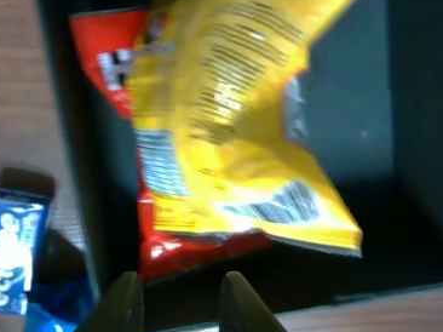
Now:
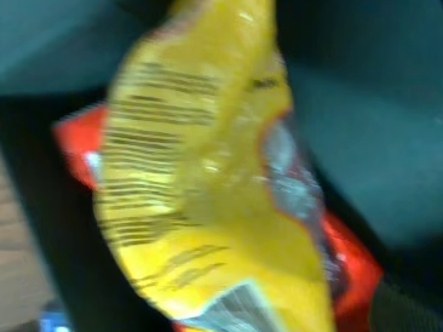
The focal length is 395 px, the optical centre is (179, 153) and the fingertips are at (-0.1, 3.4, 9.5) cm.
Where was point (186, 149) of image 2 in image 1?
[262, 79]
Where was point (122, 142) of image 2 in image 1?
[223, 59]
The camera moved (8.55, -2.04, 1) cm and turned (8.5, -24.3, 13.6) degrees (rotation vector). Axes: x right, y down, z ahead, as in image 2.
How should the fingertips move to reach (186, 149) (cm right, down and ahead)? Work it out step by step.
Match in image 1: (262, 79)
Lens distortion: small
Without the rotation = (262, 79) rotated by (-8.5, 24.3, -13.6) degrees = (443, 88)
Disparity in x = 443 − 186 = 257 px
Pixels from centre = 443 − 179 = 264 px
Depth = (focal length × move right − pixels from centre × move ahead) / disparity = (395 × 8.55 − 264 × 1) / 257 = (3377.25 − 264) / 257 = 3113.25 / 257 = 12.1 cm
Right of the camera = (x − centre x) × depth / focal length = (186 − 179) × 12.1 / 395 = 0.2 cm
Down from the camera = (y − centre y) × depth / focal length = (149 − 153) × 12.1 / 395 = -0.1 cm
From the fingertips = (right, down, depth) − fingertips = (0.2, -0.1, 12.1) − (-0.1, 3.4, 9.5) = (0.3, -3.5, 2.6) cm
Between the fingers? no
